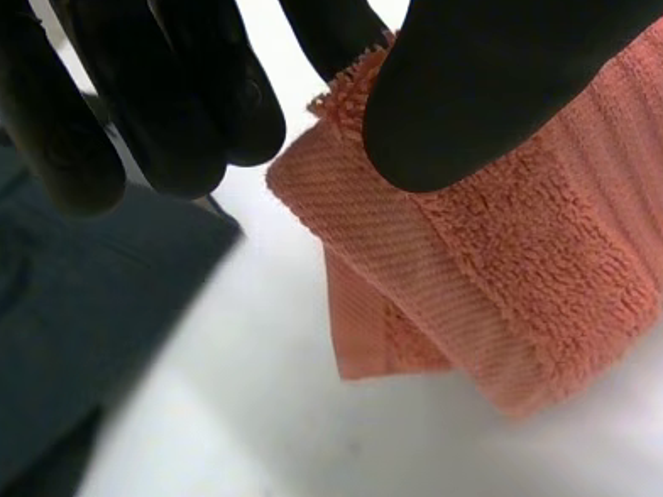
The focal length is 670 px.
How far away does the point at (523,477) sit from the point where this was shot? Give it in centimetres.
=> 21.8 cm
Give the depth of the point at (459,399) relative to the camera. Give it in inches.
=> 9.4 in
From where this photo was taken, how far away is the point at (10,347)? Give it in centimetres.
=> 28.6 cm
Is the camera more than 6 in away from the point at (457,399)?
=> Yes
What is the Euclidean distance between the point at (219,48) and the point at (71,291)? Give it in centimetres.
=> 21.8 cm
